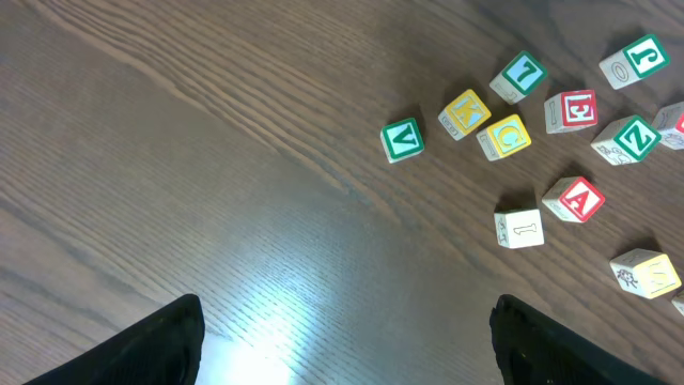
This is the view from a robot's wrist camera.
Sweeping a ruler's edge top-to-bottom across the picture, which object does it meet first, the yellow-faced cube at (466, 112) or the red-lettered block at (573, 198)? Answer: The yellow-faced cube
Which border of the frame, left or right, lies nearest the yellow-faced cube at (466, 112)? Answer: Right
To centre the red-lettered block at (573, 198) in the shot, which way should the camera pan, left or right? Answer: Right
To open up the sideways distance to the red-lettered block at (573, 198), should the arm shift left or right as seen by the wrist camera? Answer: Left
